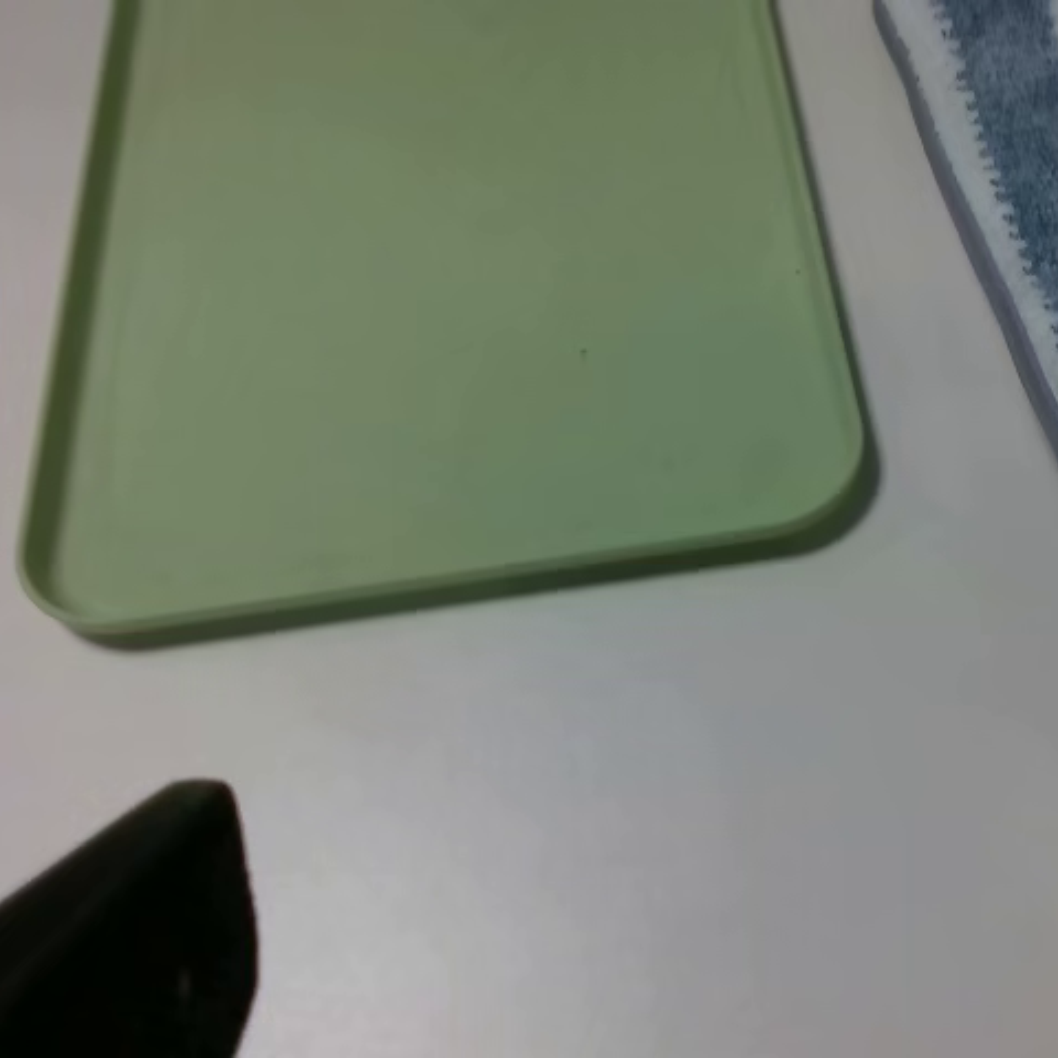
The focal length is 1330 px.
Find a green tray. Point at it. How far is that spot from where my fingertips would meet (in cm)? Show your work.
Where the fingertips would meet: pixel (748, 866), depth ≈ 12.4 cm
Green tray: pixel (450, 298), depth ≈ 46.7 cm
Forward = object depth - fingertip depth = 46.7 - 12.4 = 34.3 cm
Right of the fingertips ≈ -9.4 cm
Down from the fingertips ≈ -11.5 cm
Distance = sqrt(forward^2 + right^2 + down^2) = sqrt(34.3^2 + (-9.4)^2 + (-11.5)^2) = 37.4 cm
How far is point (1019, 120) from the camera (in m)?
0.486
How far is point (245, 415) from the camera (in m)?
0.447
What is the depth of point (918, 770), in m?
0.370
